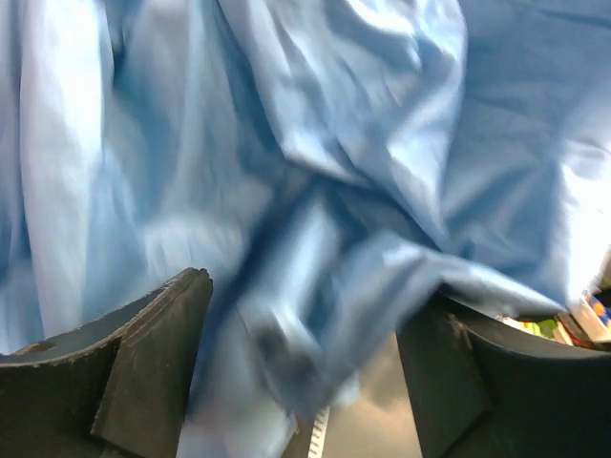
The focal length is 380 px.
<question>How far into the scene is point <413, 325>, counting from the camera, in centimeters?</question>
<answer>about 11.6 cm</answer>
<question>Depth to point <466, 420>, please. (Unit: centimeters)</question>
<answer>about 7.9 cm</answer>
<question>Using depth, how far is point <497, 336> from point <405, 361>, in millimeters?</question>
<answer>about 52 mm</answer>
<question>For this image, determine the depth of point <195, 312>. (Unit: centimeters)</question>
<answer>about 13.2 cm</answer>
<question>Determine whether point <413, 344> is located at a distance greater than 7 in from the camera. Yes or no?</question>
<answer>no</answer>
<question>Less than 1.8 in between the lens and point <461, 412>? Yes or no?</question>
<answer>no</answer>
